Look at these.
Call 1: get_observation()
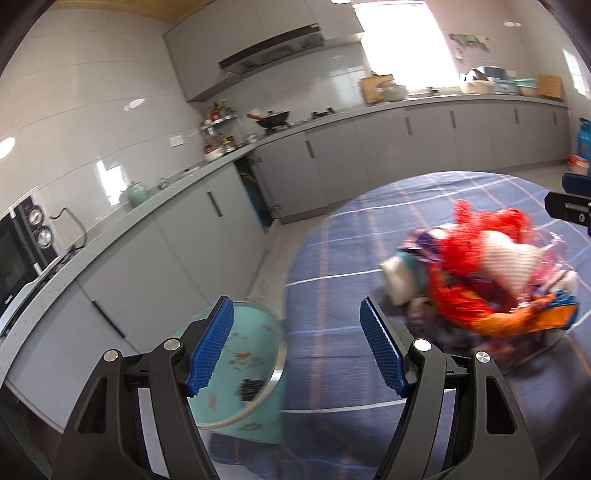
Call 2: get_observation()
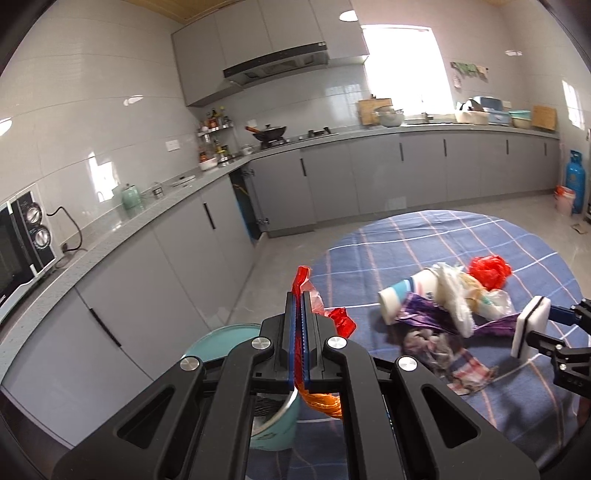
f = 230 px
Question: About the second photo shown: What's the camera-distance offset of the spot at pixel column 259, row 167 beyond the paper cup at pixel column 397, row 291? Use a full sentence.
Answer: Depth-wise, the spot at pixel column 259, row 167 exceeds the paper cup at pixel column 397, row 291 by 1505 mm.

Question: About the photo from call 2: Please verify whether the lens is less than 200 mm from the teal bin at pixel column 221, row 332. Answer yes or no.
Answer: No

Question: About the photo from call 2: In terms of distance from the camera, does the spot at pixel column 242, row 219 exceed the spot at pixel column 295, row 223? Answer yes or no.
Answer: No

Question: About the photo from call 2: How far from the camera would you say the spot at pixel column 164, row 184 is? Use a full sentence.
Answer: The spot at pixel column 164, row 184 is at a depth of 1444 mm.

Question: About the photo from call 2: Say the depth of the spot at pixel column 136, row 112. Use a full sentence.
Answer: From the lens, the spot at pixel column 136, row 112 is about 1158 mm away.

